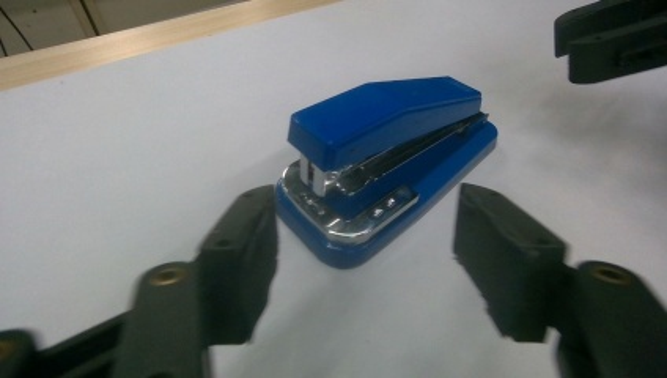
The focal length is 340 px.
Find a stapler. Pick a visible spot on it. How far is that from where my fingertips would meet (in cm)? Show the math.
Where the fingertips would meet: at (362, 211), depth: about 11.4 cm
Stapler: at (390, 140), depth: about 13.9 cm
Ahead = object depth - fingertip depth = 13.9 - 11.4 = 2.5 cm
Right of the fingertips: about 1.4 cm
Down from the fingertips: about -2.7 cm
Distance = sqrt(ahead^2 + right^2 + down^2) = sqrt(2.5^2 + 1.4^2 + (-2.7)^2) = 3.9 cm
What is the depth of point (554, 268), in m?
0.068
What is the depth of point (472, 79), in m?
0.258
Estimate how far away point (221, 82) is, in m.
0.237
